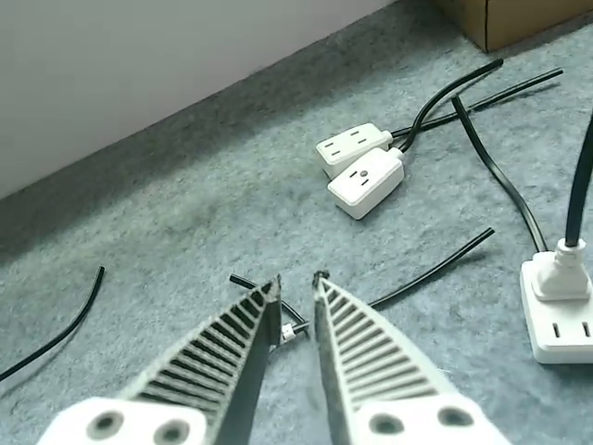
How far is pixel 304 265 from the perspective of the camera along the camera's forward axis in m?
0.284

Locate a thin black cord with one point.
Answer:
[423,276]

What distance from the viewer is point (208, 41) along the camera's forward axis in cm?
42.6

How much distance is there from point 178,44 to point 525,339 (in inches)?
15.45

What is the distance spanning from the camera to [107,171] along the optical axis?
0.443 m

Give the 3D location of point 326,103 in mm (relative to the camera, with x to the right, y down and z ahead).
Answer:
(28, -109, 385)

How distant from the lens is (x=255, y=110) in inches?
16.46

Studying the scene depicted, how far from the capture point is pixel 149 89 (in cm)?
44.4

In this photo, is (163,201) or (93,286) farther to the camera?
(163,201)

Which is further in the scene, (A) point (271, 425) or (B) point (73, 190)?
(B) point (73, 190)

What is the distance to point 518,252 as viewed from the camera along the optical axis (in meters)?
0.238

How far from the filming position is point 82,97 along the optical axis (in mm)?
431

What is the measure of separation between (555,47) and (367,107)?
0.150 metres

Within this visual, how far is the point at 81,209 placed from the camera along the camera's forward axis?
16.48 inches

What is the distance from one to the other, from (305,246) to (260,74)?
9.66 inches

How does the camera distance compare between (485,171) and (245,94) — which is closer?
(485,171)

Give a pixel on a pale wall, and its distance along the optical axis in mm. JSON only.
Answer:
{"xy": [140, 75], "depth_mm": 431}

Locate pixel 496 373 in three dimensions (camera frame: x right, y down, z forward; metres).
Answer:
(0.098, 0.074, 0.206)

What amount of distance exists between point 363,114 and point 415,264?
0.156 m
